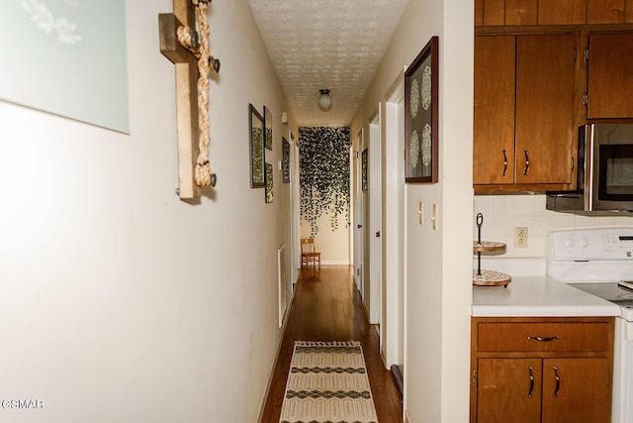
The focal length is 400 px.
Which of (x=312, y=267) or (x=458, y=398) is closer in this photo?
(x=458, y=398)

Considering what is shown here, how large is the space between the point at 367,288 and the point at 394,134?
2169 mm

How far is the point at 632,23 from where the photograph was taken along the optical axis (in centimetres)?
180

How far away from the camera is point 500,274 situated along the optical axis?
2.16 metres

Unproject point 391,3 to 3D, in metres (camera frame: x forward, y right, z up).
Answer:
(2.28, 0.42, 1.18)

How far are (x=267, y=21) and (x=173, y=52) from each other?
1.71 meters

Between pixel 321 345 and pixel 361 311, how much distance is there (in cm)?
108

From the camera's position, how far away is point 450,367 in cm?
178

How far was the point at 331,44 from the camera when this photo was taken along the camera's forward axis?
2914 mm

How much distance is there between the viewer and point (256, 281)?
2424 millimetres

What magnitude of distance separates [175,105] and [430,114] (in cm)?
116

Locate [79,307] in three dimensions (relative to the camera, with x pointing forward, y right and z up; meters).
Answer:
(0.70, -0.41, -0.17)

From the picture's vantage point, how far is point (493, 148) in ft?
5.99

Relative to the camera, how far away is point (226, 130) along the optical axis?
1753 millimetres

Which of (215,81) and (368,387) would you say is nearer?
(215,81)

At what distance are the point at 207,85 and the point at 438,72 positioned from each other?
1.05 metres

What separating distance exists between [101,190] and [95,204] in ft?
0.11

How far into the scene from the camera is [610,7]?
1.80m

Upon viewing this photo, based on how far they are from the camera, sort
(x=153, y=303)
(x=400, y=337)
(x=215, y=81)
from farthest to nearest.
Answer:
(x=400, y=337) > (x=215, y=81) > (x=153, y=303)

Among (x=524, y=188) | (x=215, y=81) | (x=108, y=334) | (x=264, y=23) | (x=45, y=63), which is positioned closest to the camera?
(x=45, y=63)

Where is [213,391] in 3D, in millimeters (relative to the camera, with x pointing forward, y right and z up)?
(1494, -384, -668)

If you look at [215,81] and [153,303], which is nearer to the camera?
[153,303]

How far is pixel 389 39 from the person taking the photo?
283 cm
